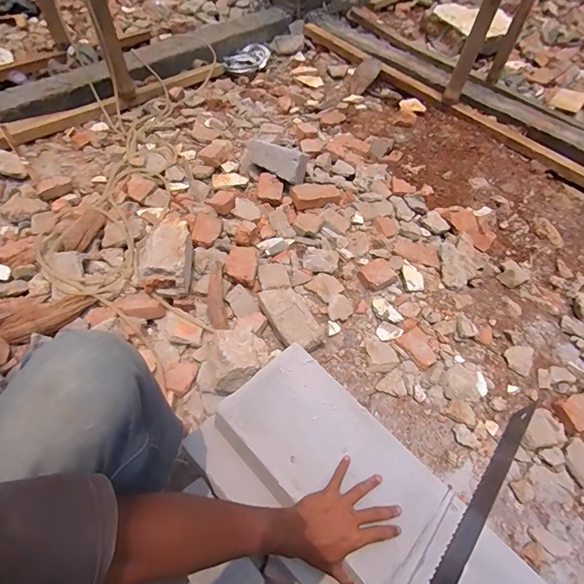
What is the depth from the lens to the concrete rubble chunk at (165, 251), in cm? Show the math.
Edge pixels: (172, 214), (162, 296)
Real size parallel to the image plane ≈ 22.7 cm
Apparent size = √((172 − 162)² + (296 − 214)²) = 83 px
Focal length ≈ 360 px
Distance = focal length × real size / apparent size = 360 × 22.7 / 83 = 98.5 cm
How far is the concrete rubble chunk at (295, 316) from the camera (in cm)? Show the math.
Edge pixels: (270, 290), (311, 351)
Real size parallel to the image plane ≈ 19.8 cm
Apparent size = √((311 − 270)² + (351 − 290)²) = 73 px
Distance = focal length × real size / apparent size = 360 × 19.8 / 73 = 97.6 cm
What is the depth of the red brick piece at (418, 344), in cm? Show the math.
Edge pixels: (405, 332), (435, 363)
Real size parallel to the image plane ≈ 11.7 cm
Apparent size = √((435 − 405)² + (363 − 332)²) = 43 px
Distance = focal length × real size / apparent size = 360 × 11.7 / 43 = 98.0 cm
